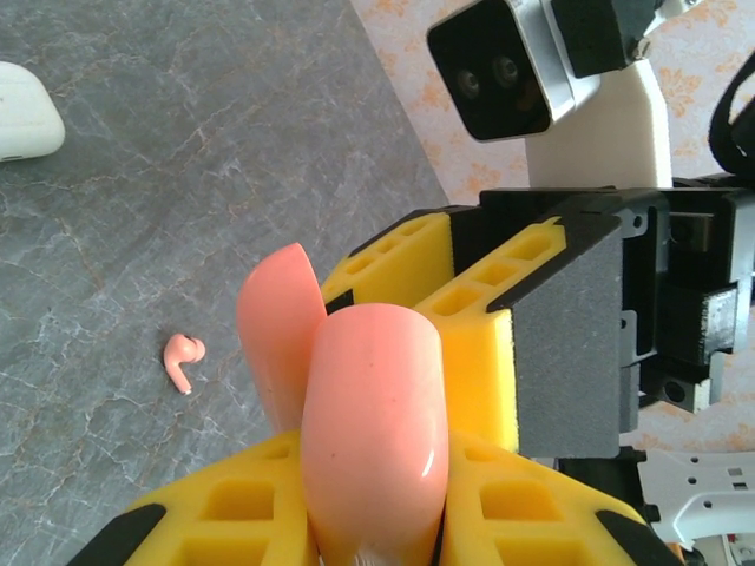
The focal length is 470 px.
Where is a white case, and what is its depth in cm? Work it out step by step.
Location: (24, 112)
Endpoints: (33, 74), (33, 157)
Span in the image = 157 - 74 = 83 px
Physical span ~ 4.0 cm
Depth = focal length * physical span / span in the image = 470 * 4.0 / 83 = 22.7 cm
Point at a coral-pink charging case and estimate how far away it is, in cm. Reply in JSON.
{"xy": [375, 426], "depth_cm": 5.7}
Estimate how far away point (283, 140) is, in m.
0.395
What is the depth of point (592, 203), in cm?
11.9
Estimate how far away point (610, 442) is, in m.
0.115
